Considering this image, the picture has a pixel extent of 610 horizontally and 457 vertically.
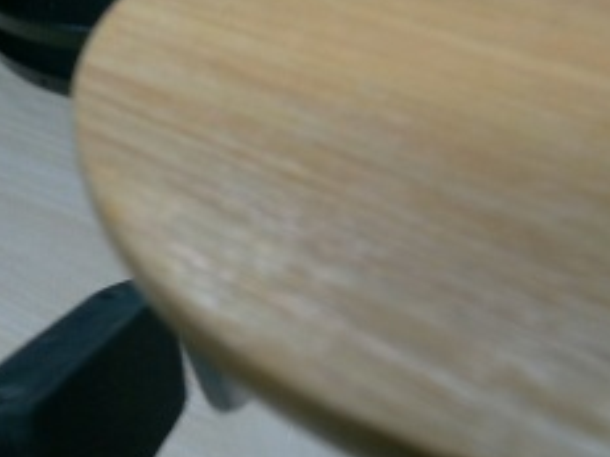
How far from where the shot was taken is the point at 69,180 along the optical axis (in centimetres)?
27.9

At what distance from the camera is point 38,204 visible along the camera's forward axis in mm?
268

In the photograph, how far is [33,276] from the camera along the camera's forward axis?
0.784 ft

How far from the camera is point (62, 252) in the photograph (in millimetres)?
247

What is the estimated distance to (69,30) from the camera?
29.2cm

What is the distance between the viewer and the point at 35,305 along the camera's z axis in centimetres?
22.9

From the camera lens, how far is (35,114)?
1.039 ft

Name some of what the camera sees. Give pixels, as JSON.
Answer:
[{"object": "wooden lid", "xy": [553, 204]}]

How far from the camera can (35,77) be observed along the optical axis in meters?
0.33
